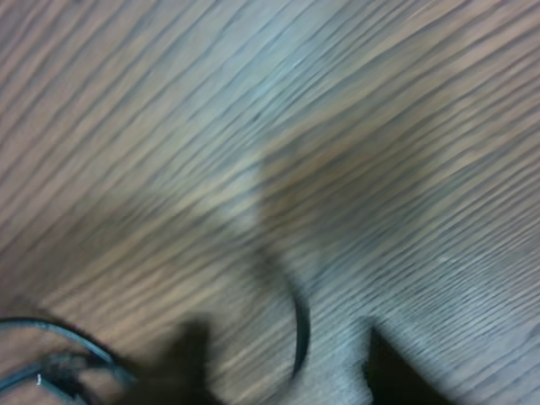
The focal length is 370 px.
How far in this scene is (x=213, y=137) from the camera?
182 millimetres

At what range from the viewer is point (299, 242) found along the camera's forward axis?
0.619ft

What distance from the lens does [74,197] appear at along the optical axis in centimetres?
19.8

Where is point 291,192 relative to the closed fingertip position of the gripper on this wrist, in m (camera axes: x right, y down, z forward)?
(0.006, -0.039, 0.089)

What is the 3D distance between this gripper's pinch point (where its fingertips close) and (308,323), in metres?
0.11

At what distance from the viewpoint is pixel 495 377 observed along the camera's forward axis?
0.634 feet

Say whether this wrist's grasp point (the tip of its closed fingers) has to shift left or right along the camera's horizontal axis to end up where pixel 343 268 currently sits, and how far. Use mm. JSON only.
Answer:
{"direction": "right", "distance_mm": 33}

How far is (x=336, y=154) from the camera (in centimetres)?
17.6

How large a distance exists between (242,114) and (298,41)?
4.3cm

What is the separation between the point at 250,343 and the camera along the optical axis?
8.12 inches

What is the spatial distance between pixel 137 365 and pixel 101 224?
8.7cm

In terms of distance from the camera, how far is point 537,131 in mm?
162

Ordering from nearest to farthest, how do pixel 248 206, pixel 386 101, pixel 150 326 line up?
1. pixel 386 101
2. pixel 248 206
3. pixel 150 326

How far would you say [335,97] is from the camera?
0.17 m

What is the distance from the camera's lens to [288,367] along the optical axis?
0.21 meters

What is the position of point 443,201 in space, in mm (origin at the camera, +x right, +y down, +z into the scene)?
(86, 0, 175)

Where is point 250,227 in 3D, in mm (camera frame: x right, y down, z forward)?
(-10, 13, 190)

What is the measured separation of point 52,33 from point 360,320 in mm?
212

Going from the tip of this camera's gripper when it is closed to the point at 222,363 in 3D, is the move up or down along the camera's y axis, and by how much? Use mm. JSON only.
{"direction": "down", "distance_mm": 58}

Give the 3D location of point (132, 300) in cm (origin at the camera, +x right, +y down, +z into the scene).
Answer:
(-7.7, 5.5, 20.9)

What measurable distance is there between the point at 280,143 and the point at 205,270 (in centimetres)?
7.9

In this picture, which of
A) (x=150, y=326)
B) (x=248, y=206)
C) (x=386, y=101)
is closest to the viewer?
(x=386, y=101)

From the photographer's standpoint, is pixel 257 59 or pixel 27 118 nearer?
pixel 257 59

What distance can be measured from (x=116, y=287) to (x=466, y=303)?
190 mm

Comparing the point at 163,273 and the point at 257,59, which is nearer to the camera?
the point at 257,59

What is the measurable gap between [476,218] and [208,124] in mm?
140
